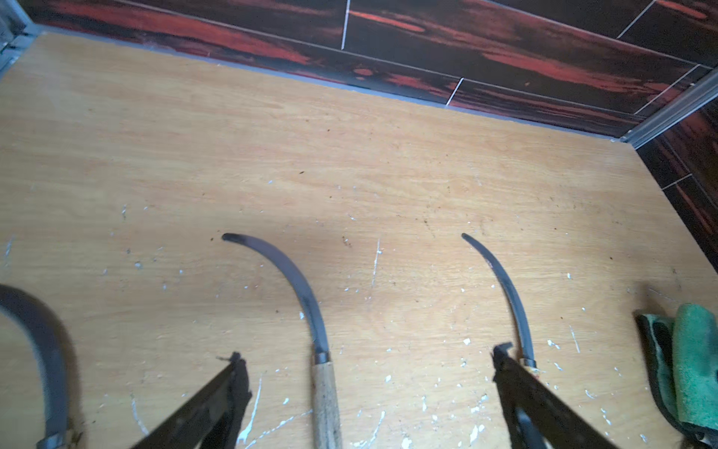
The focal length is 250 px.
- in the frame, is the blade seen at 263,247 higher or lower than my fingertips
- higher
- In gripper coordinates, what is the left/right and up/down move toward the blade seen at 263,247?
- left 11.9 cm, down 6.0 cm
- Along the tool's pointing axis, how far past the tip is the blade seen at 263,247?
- 18.4 cm
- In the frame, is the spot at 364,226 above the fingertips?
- yes
